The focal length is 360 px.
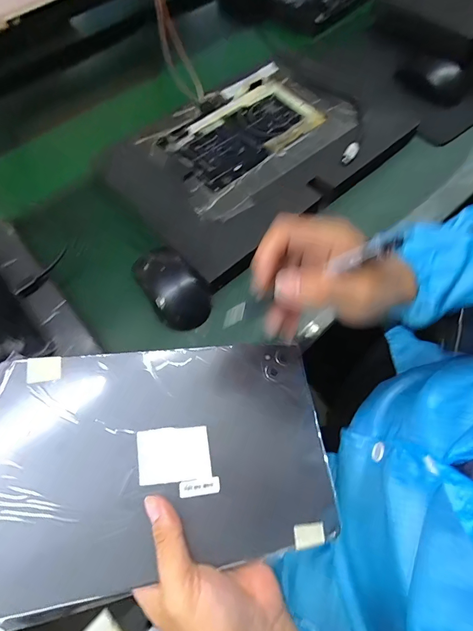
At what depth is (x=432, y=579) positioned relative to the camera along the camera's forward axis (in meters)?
0.238

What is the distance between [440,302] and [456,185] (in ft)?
0.948

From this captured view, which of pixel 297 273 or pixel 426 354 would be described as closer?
pixel 297 273

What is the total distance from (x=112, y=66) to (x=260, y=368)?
0.747m

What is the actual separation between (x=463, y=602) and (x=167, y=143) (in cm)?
54.2

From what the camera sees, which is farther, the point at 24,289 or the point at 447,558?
the point at 24,289

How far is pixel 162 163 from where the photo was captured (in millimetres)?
475

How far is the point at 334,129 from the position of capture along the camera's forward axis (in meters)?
0.506

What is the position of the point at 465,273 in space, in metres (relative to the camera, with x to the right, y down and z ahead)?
(0.186, -0.034, 0.294)

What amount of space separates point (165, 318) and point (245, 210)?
0.163 m

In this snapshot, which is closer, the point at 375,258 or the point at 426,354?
the point at 375,258

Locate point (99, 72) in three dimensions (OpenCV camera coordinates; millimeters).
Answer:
(-287, -507, 759)

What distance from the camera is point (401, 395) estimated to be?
0.415 meters

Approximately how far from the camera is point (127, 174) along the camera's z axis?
46.5cm

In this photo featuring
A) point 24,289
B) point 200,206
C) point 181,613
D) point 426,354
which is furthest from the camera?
point 426,354

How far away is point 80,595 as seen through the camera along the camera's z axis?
23.4 cm

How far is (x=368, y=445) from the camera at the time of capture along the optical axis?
0.382 m

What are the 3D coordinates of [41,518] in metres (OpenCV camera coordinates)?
(-0.133, 0.139, 0.248)

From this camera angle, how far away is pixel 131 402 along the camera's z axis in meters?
0.300

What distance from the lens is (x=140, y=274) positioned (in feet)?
1.347

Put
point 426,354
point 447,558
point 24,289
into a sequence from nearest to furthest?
1. point 447,558
2. point 24,289
3. point 426,354

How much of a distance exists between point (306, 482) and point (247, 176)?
0.358 metres

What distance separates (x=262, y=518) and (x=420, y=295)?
0.223 metres
